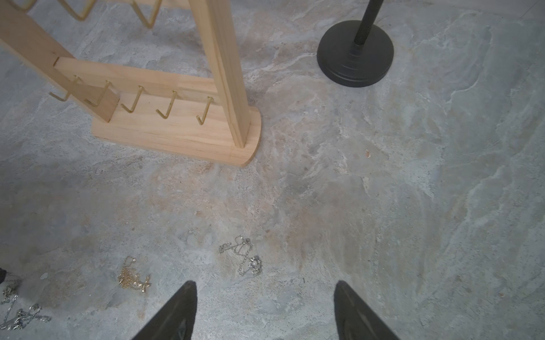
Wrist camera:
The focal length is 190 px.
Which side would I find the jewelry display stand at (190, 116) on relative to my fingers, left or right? left
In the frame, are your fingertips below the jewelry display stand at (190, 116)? yes
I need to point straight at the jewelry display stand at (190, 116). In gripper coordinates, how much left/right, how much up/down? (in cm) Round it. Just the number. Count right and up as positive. (-11, 4)
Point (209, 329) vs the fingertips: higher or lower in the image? lower
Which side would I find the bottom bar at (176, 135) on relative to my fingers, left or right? left
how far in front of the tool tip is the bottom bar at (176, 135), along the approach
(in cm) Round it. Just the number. 21
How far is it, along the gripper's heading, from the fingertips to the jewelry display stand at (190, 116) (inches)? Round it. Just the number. 9
